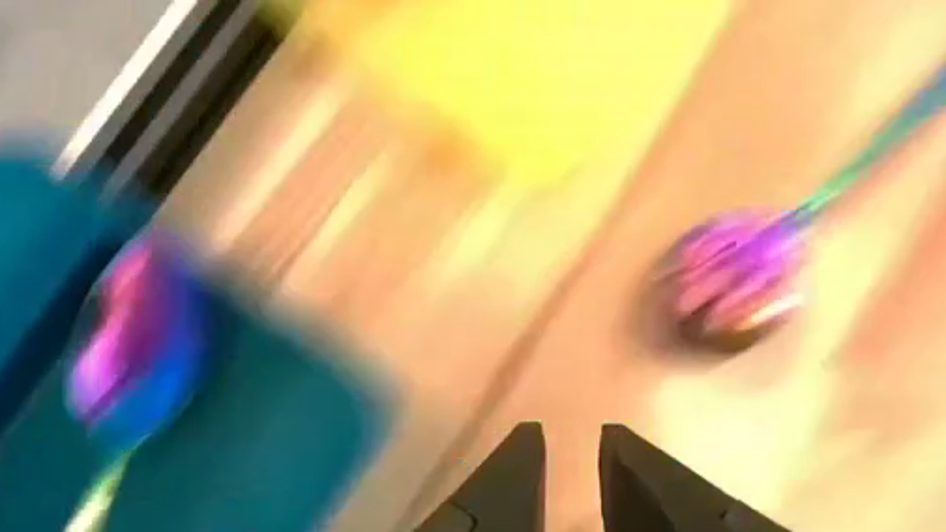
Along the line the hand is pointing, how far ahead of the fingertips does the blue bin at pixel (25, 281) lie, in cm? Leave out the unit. 8.0
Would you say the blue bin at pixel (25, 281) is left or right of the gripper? left
